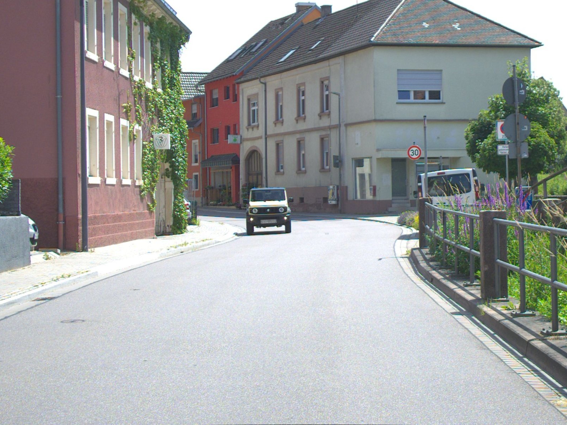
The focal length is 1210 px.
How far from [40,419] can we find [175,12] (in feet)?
108

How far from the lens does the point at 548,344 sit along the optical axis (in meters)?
10.9

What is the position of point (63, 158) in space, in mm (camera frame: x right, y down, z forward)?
(-5245, -1276, 29096)

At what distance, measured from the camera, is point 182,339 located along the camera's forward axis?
39.8 feet

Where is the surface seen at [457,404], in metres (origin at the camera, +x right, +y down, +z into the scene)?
(1.23, 1.36, 8.59)

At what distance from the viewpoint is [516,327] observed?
40.6 feet

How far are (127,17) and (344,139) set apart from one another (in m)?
34.1

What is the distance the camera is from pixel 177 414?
26.9 feet

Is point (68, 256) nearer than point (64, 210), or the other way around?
point (68, 256)

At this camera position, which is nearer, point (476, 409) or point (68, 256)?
point (476, 409)

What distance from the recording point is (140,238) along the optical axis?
35.3m

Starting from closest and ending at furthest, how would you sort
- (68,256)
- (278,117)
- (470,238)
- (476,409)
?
1. (476,409)
2. (470,238)
3. (68,256)
4. (278,117)

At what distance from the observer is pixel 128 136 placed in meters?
33.9

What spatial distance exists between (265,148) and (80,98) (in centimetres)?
5093

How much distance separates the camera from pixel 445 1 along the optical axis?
216 ft

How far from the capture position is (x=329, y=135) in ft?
227

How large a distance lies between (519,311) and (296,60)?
6102cm

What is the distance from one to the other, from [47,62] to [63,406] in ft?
69.9

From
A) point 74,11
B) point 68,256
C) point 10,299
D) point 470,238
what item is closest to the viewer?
point 10,299

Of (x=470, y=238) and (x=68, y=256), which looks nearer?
(x=470, y=238)

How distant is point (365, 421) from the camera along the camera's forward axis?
7.91m

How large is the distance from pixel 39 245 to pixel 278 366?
14270 millimetres

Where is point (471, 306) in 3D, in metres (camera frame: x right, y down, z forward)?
(2.41, 1.21, 15.57)
